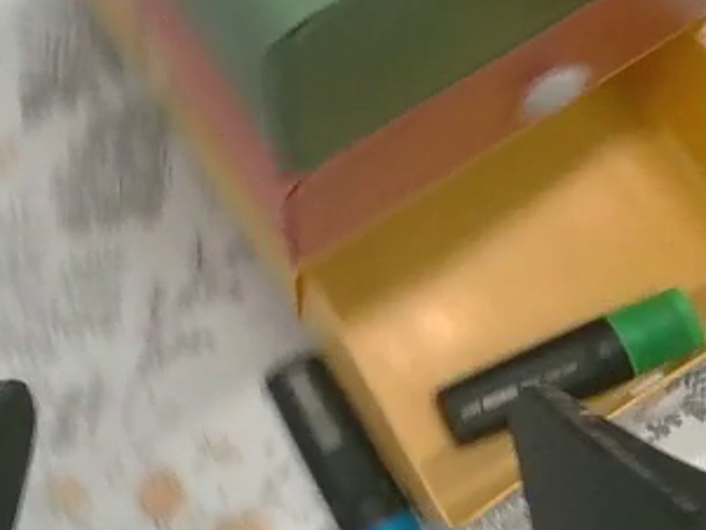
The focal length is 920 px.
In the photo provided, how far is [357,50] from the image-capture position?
0.641 feet

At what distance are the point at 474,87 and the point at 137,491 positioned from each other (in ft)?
0.68

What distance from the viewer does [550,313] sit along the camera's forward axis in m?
0.39

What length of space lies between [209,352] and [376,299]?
7.2 cm

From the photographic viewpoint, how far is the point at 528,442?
148 millimetres

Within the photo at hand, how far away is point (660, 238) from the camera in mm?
397

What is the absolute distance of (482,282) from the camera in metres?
0.39

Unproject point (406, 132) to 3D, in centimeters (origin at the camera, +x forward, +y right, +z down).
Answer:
(25.7, 1.4, -3.6)

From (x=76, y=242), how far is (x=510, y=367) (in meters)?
0.19

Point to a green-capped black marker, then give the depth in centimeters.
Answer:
(573, 369), 36.1 centimeters

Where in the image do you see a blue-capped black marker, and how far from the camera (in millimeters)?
(357, 484), 346 millimeters

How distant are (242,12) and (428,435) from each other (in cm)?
22.3

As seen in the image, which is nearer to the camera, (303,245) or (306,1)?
(306,1)

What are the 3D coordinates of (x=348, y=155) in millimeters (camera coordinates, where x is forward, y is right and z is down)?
(246, -2, -29)

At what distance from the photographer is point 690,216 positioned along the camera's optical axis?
400mm

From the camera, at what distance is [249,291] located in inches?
15.16

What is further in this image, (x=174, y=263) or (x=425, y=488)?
(x=174, y=263)

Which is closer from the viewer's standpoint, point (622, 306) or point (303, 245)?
point (303, 245)

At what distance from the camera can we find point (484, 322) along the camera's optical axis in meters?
0.38
